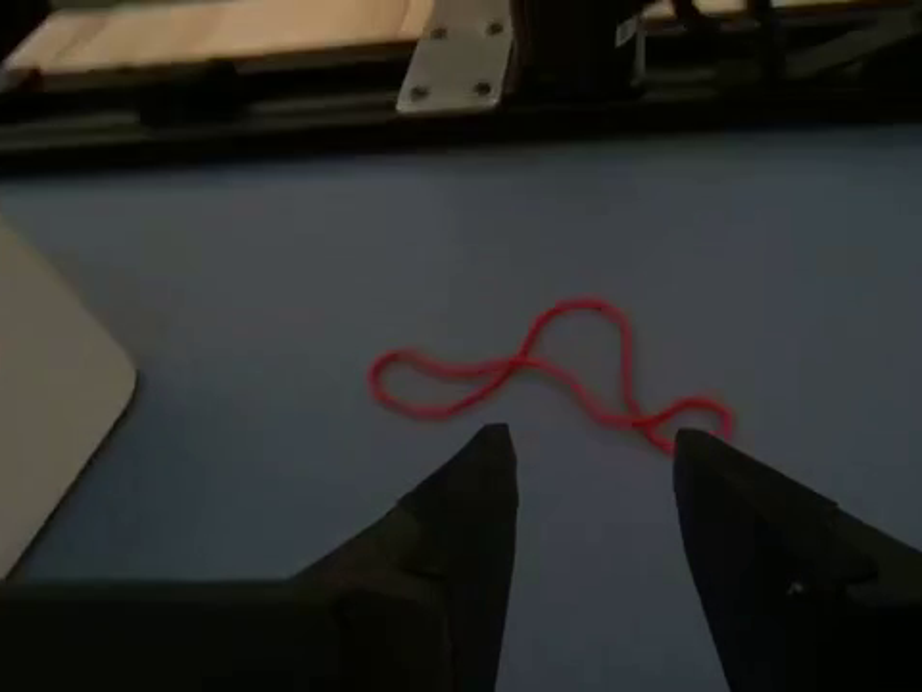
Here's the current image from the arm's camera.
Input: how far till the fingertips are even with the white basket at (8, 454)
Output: 0.071m.
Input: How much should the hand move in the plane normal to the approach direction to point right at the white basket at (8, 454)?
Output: You'd move 0.177m left and 0.040m down.
